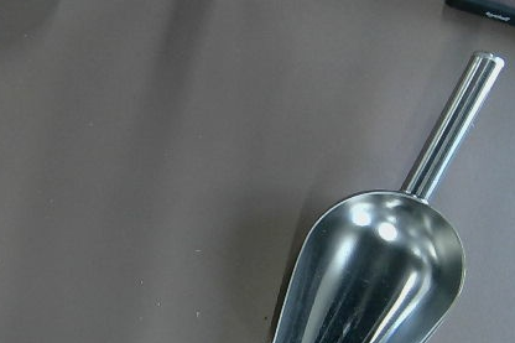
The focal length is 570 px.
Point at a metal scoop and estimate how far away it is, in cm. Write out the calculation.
Pixel: (376, 277)
Edges: (353, 195), (463, 266)
Size in the image = sqrt((463 - 353)^2 + (266 - 195)^2) = 131 px
Real size ≈ 7.7 cm
Depth = focal length * real size / size in the image = 570 * 7.7 / 131 = 33.5 cm
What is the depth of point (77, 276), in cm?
38.9
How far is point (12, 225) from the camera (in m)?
0.391
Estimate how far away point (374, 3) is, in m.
0.390
